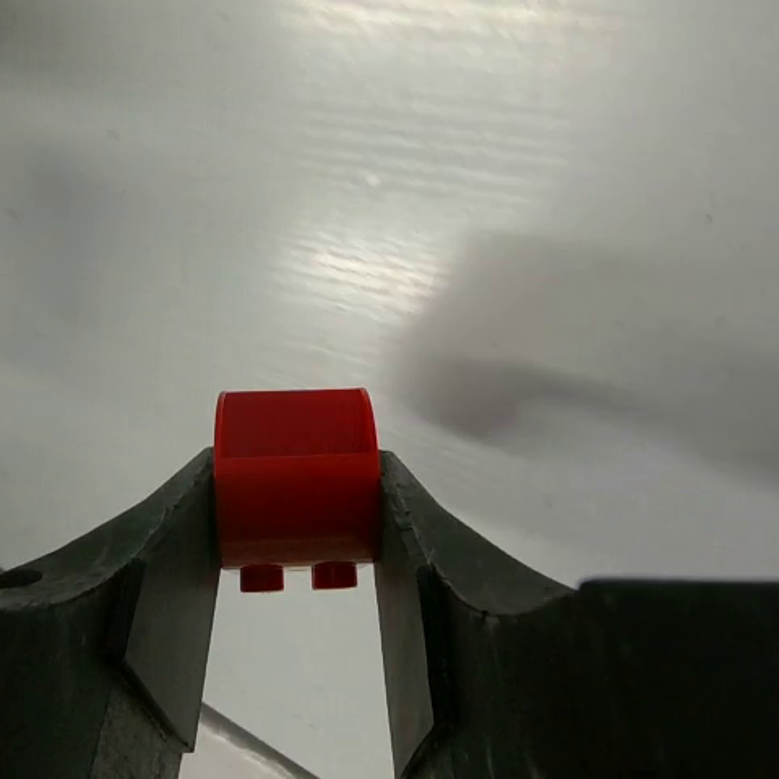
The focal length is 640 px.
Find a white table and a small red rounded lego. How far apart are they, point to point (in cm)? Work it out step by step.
White table: at (473, 146), depth ≈ 16.6 cm
Small red rounded lego: at (294, 435), depth ≈ 13.3 cm
Difference in the image plane ≈ 8.6 cm
Depth difference = 16.6 − 13.3 = 3.3 cm
Distance = √(difference in the image plane² + depth difference²) = √(8.6² + 3.3²) = 9.2 cm
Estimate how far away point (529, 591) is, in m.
0.07
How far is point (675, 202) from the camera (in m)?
0.15
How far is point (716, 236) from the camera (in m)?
0.14
